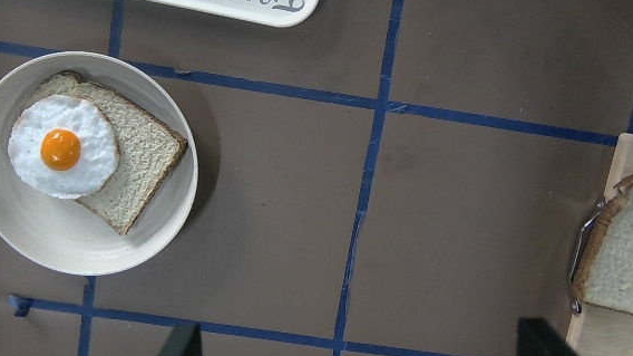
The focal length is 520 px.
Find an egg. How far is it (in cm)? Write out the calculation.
Pixel: (64, 153)
Edges: (16, 171), (111, 124)
Apparent span = √((111 − 16)² + (171 − 124)²) = 106 px
Real span ≈ 9.5 cm
Distance = focal length × real span ÷ apparent span = 520 × 9.5 ÷ 106 = 46.6 cm
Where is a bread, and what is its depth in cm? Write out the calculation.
Pixel: (623, 273)
Edges: (622, 180), (622, 310)
Apparent span = 310 − 180 = 130 px
Real span ≈ 12.5 cm
Distance = focal length × real span ÷ apparent span = 520 × 12.5 ÷ 130 = 50.0 cm
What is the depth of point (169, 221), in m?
0.47
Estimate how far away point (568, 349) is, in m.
0.12
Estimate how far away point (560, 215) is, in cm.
49.5
